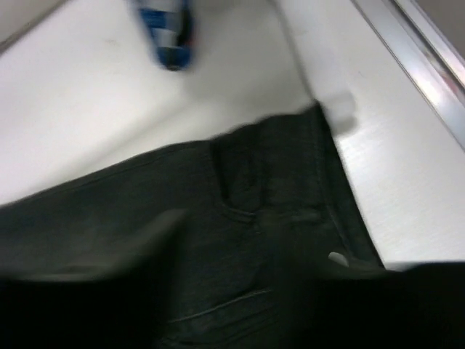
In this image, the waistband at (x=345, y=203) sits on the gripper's right.
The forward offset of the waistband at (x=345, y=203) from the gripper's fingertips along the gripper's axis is 6 cm.
